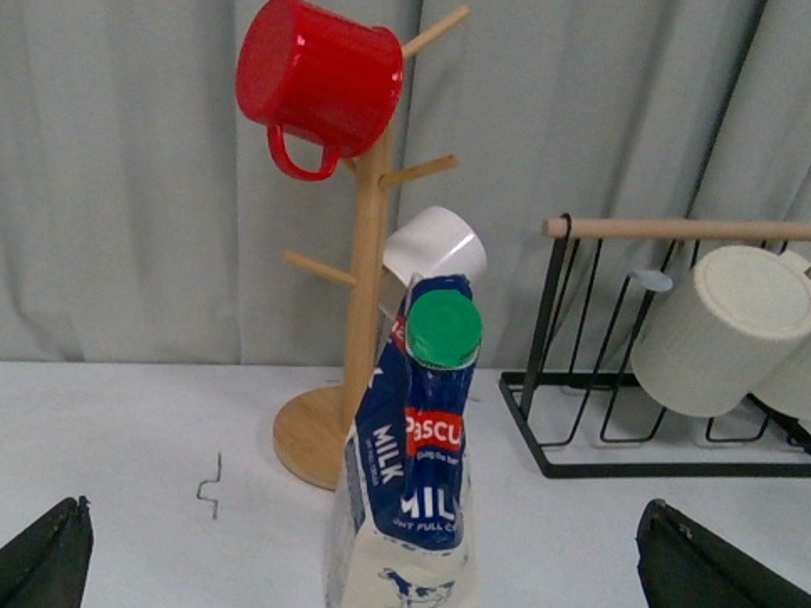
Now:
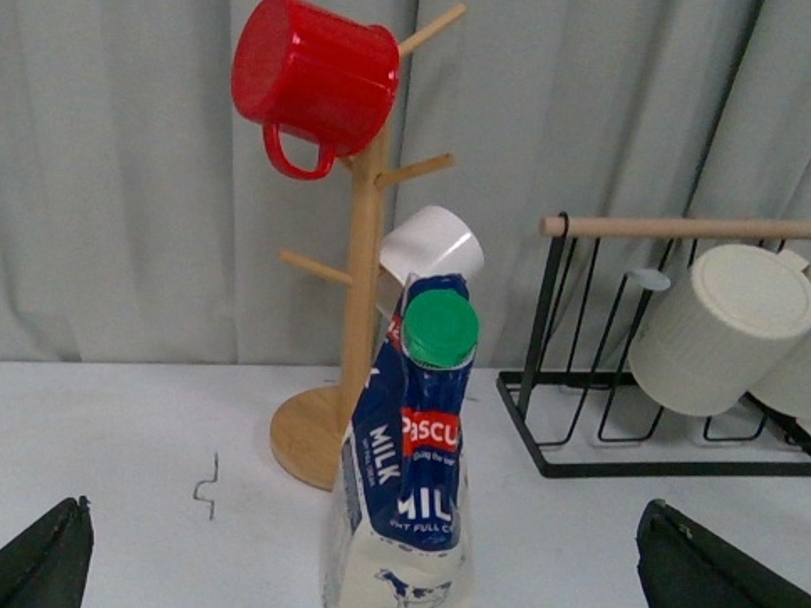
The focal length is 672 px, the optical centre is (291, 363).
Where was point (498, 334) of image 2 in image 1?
[500, 334]
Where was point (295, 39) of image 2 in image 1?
[300, 41]
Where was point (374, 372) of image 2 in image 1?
[377, 372]
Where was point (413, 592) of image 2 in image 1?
[416, 591]
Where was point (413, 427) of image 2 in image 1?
[416, 427]
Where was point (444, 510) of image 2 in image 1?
[448, 509]
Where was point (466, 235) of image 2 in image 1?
[469, 236]
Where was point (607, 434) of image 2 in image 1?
[609, 435]
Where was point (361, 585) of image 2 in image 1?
[364, 584]
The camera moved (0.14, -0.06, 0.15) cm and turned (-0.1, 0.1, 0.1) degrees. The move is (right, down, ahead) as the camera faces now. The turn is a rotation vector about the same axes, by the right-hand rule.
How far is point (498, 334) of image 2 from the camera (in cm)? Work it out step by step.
Match in image 1: (500, 334)
Lens distortion: small
Corrected for the turn = (500, 334) rotated by (0.1, -0.1, -0.1) degrees = (499, 332)
Shift in y = 332 - 334 = -2 px, too small to triangulate
Depth by eye ~ 59.8 cm
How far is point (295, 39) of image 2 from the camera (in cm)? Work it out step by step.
Match in image 1: (300, 41)
Lens distortion: small
Corrected for the turn = (300, 41) rotated by (0.1, -0.1, -0.1) degrees = (298, 40)
Shift in x = 298 - 295 = 3 px, too small to triangulate
Depth by eye ~ 32.4 cm
